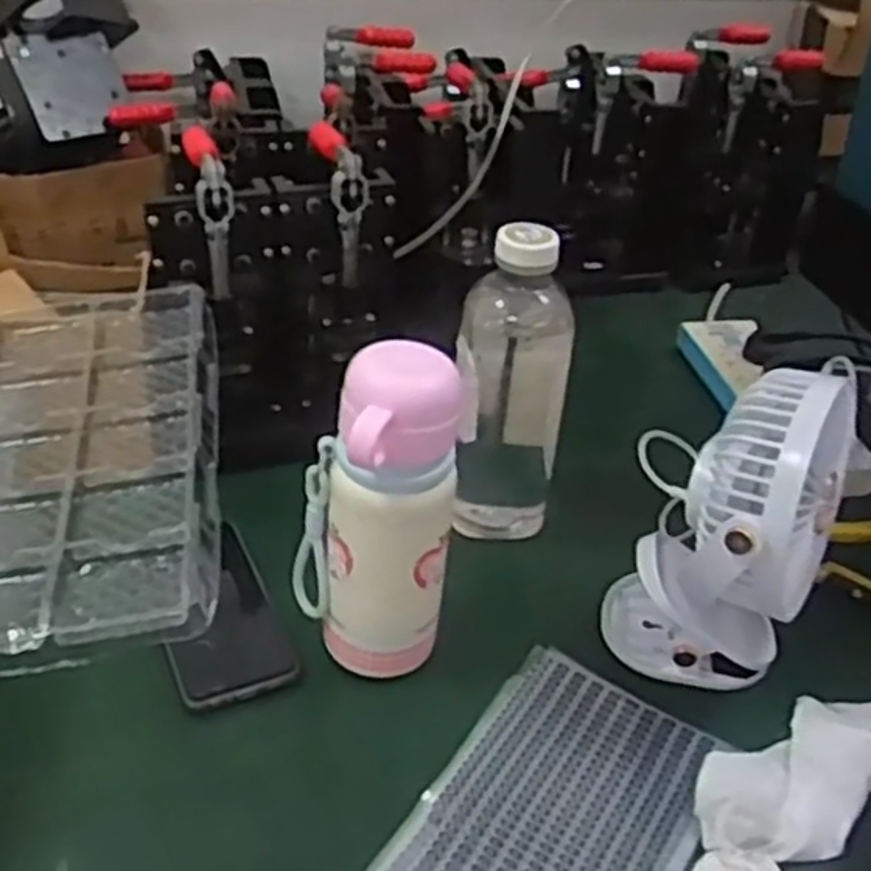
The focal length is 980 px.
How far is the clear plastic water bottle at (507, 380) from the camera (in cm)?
69.7
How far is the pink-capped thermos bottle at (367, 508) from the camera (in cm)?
58.2
